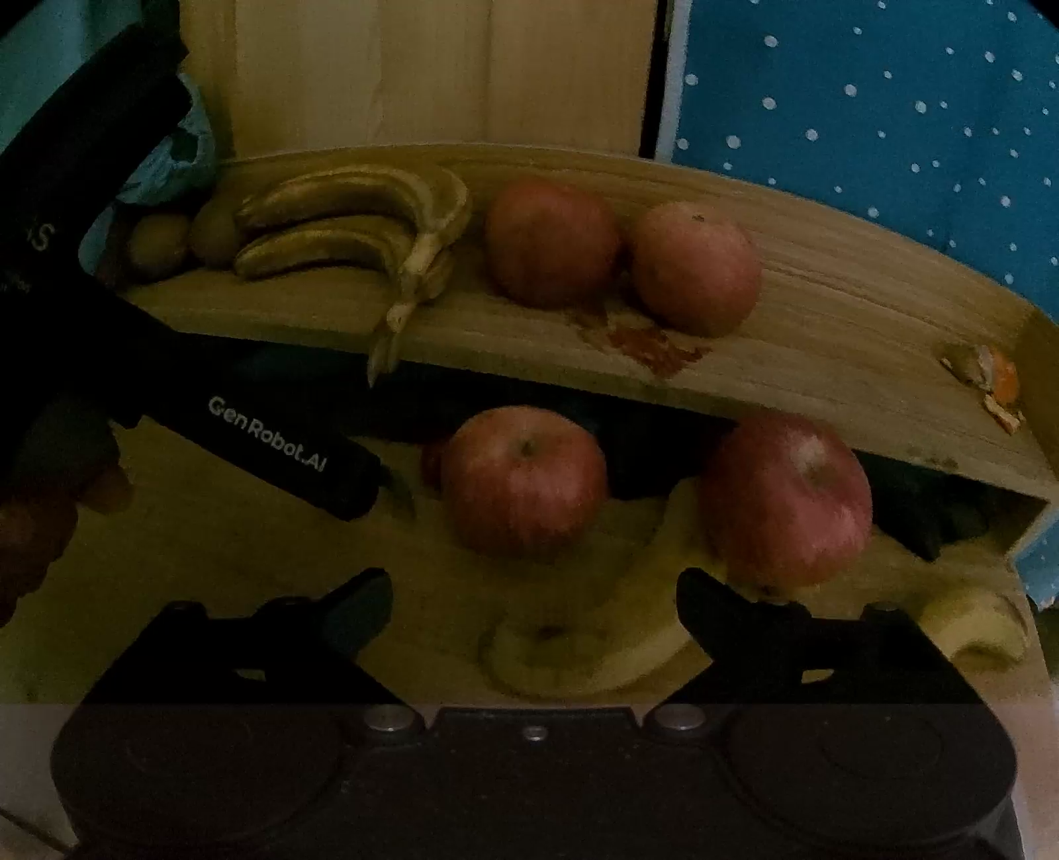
**Which side of centre, right or left, is the only one the part of the blue cloth at pixel <828, 90> is absent from?
(A) right
(B) left**
B

**If the robot turned its wrist camera as little as possible so that the blue cloth at pixel <828, 90> just slipped out of view, would it turn left or right?
(A) right
(B) left**
B

